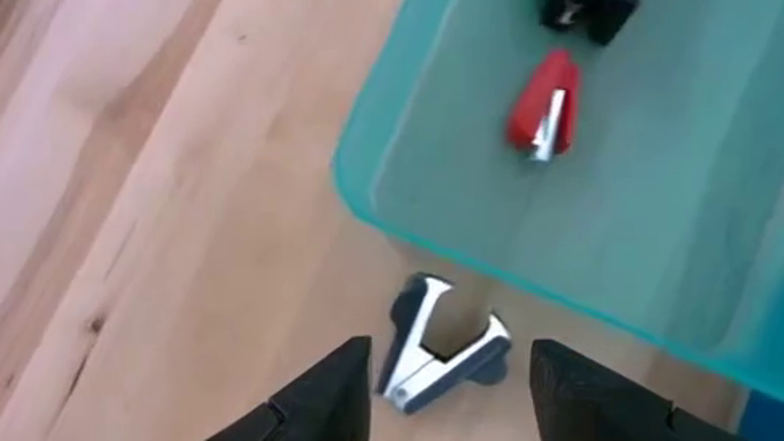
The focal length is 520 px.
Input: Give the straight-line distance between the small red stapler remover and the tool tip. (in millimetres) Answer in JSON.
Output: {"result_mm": 141}
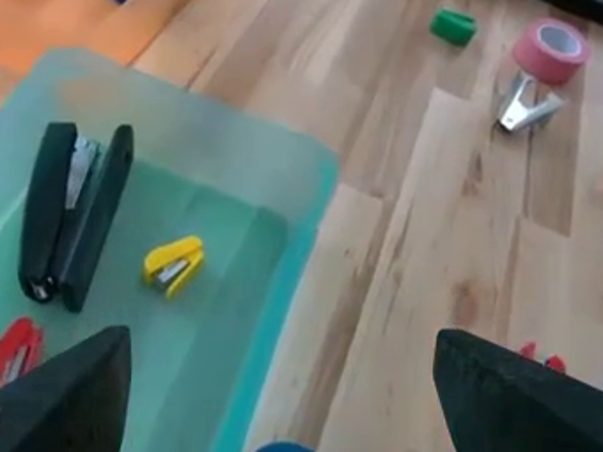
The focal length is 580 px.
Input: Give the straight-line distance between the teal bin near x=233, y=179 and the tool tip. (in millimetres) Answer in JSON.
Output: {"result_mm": 296}
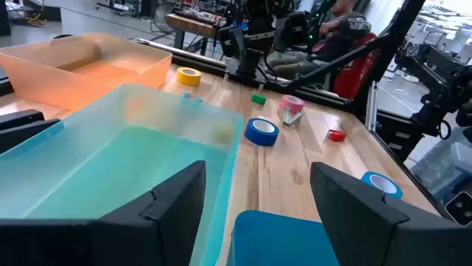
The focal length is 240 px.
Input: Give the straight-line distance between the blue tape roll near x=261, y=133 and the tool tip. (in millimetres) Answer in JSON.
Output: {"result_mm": 304}
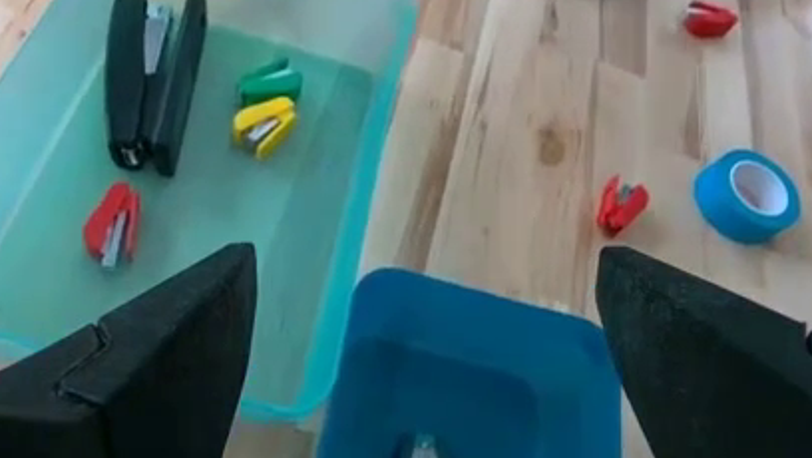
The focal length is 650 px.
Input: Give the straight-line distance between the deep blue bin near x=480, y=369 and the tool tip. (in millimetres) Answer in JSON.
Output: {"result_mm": 260}
